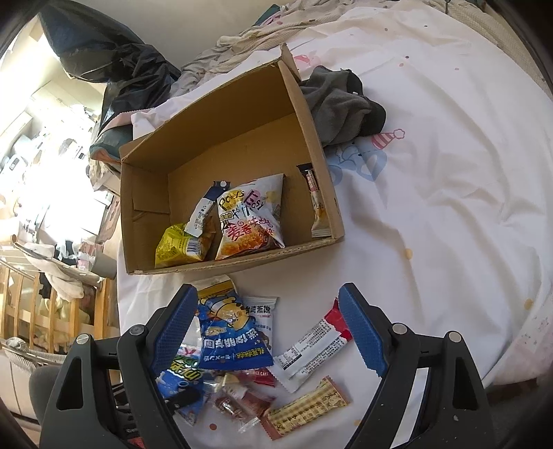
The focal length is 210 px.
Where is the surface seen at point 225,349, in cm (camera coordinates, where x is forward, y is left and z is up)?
(17.9, 4.1, -11.4)

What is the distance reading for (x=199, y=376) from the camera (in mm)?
190

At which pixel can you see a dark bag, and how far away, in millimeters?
(117,76), 606 millimeters

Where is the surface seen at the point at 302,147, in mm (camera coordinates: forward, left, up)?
(252, -43, 103)

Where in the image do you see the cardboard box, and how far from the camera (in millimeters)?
[145,207], 303 millimeters

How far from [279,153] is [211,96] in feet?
0.372

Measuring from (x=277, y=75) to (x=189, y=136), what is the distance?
15.1 cm

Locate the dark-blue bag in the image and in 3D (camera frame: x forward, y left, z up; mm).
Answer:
(231,335), at (190, 36, -104)

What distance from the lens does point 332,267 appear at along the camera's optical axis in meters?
0.215

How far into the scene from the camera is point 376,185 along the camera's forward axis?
220mm

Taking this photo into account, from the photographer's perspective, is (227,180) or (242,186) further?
(227,180)

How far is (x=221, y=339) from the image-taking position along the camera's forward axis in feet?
0.606

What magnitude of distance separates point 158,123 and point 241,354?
25.60 inches

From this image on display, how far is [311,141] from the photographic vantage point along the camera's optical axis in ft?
0.522

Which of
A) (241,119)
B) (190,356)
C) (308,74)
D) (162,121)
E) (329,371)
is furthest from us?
(162,121)

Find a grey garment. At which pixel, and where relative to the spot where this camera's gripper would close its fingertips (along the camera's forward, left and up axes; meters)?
[342, 103], offset (0.098, -0.095, 0.199)

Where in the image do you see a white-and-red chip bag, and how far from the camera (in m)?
(249,217), 0.218 m

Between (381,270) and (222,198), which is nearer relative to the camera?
(381,270)

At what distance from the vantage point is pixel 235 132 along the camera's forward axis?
0.921 ft

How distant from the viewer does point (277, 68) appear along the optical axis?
0.167m

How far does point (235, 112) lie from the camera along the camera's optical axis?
0.235 metres

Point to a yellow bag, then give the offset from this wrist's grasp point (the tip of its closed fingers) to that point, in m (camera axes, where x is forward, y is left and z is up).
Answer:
[179, 245], offset (0.131, 0.115, 0.016)

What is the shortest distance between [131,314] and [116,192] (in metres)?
0.841
